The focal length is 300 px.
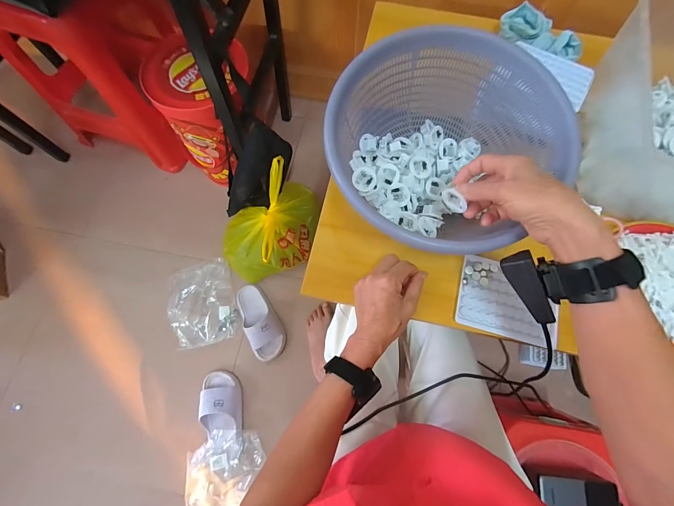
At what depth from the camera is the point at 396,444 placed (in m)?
0.38

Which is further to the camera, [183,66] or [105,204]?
[105,204]

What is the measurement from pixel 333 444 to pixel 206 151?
31.72 inches

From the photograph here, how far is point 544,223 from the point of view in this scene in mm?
267

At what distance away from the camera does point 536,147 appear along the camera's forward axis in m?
0.40

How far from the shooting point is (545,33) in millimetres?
516

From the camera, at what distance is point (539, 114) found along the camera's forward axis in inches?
15.23

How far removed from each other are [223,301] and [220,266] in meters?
0.11

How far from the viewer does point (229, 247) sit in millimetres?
875

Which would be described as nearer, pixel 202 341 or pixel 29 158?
pixel 202 341

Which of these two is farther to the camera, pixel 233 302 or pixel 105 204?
pixel 105 204

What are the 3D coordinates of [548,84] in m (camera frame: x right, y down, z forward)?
(0.257, -0.205, 0.367)

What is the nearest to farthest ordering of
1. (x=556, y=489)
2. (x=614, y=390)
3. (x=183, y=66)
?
(x=614, y=390) → (x=556, y=489) → (x=183, y=66)

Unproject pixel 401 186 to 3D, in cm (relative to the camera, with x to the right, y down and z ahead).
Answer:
(8.6, -9.0, 40.7)

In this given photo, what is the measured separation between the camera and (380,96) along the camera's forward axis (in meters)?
0.43

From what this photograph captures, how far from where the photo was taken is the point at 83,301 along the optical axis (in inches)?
37.15

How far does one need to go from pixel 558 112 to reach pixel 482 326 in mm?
278

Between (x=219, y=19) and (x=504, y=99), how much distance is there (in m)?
0.51

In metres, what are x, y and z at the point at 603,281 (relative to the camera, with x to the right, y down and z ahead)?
(0.214, 0.023, 0.243)

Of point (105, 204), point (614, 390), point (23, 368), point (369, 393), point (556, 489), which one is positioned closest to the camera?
point (614, 390)

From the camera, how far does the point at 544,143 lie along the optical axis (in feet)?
1.29

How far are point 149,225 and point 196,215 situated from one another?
178 mm

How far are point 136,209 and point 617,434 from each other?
1.30 meters
